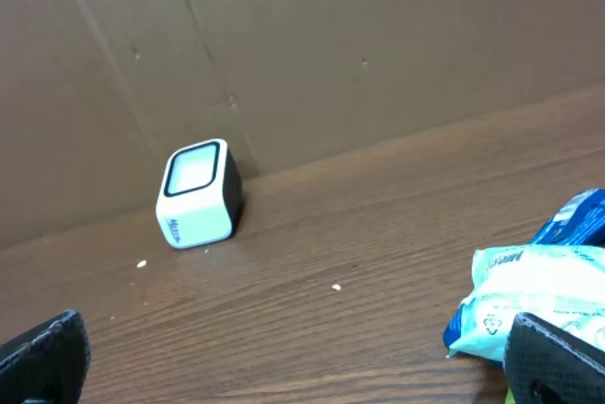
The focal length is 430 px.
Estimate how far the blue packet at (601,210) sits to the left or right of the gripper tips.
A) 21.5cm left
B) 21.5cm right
B) 21.5cm right
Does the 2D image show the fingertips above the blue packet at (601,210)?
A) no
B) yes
A) no
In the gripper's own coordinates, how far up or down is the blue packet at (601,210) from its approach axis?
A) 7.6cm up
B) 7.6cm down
B) 7.6cm down
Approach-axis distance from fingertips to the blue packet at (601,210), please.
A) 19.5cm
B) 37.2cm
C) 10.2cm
A) 19.5cm
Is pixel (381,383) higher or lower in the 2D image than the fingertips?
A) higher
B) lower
B) lower
